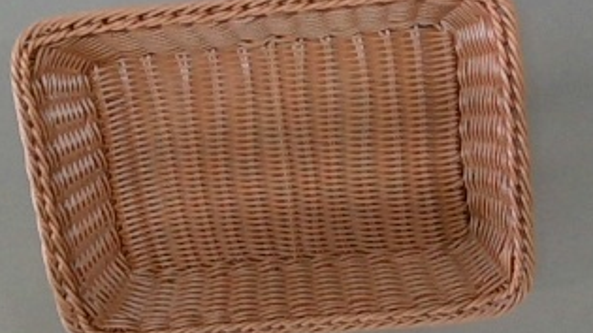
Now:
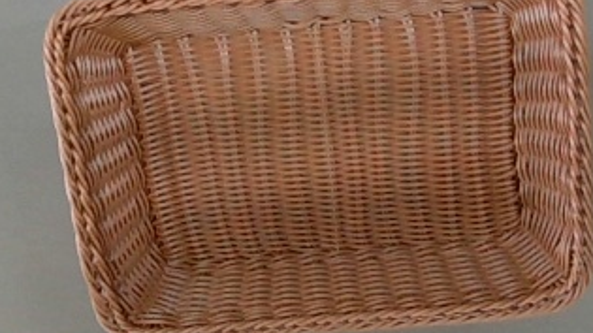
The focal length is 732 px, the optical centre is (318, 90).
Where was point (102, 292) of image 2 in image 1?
[67, 298]
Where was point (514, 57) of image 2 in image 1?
[459, 72]
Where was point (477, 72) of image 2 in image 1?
[424, 87]
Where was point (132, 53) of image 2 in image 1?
[98, 71]
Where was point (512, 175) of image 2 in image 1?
[460, 186]
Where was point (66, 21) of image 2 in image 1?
[32, 41]
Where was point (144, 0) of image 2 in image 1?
[104, 21]
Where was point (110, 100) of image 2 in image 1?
[76, 115]
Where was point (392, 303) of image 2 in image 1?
[344, 308]
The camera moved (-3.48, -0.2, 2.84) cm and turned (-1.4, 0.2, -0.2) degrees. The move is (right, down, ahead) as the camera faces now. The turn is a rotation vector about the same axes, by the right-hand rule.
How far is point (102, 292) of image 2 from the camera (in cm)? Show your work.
In image 1: (67, 298)
Lens distortion: small
Without the rotation = (67, 298) rotated by (1.4, -0.2, 0.2) degrees = (65, 278)
Shift in x = 65 - 102 = -37 px
Pixels from centre = 65 - 318 = -253 px
Depth = (focal length * move right - pixels from centre * move ahead) / shift = (732 * (-3.48) - (-253) * 2.84) / (-37) = (-2547.36 - (-718.52)) / (-37) = -1828.84 / (-37) = 49.4 cm
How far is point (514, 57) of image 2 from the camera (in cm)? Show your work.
In image 1: (459, 72)
Lens distortion: small
Without the rotation = (459, 72) rotated by (1.4, -0.2, 0.2) degrees = (457, 55)
Shift in x = 457 - 514 = -57 px
Pixels from centre = 457 - 318 = 139 px
Depth = (focal length * move right - pixels from centre * move ahead) / shift = (732 * (-3.48) - 139 * 2.84) / (-57) = (-2547.36 - 394.76) / (-57) = -2942.12 / (-57) = 51.6 cm
